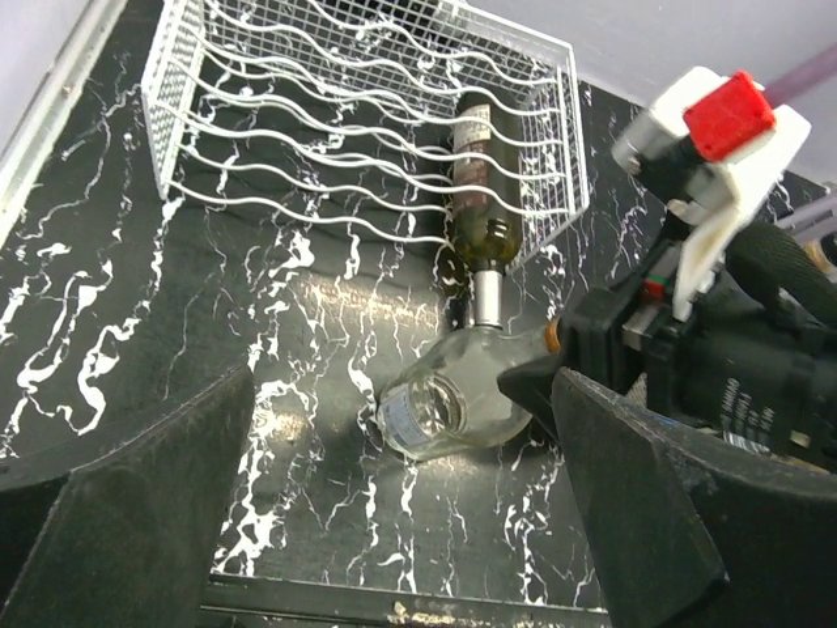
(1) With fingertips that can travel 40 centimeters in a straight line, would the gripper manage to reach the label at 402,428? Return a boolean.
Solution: true
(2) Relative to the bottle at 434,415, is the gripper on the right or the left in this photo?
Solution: left
